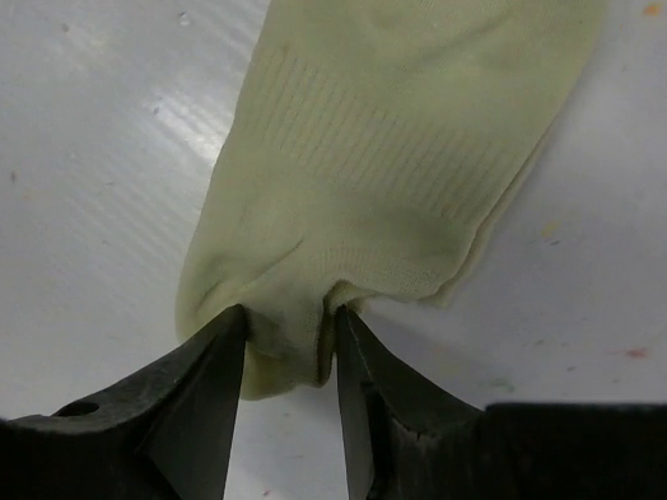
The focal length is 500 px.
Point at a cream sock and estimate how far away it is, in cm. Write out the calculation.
Pixel: (407, 83)
Edges: (237, 112), (505, 203)
Apparent size = sqrt((505 - 237)**2 + (203 - 112)**2) = 283 px
True size ~ 7.8 cm
Distance from the camera = focal length * true size / apparent size = 500 * 7.8 / 283 = 13.8 cm
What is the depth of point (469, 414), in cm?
7.5
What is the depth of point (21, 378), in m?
0.19
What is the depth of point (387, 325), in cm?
15.6
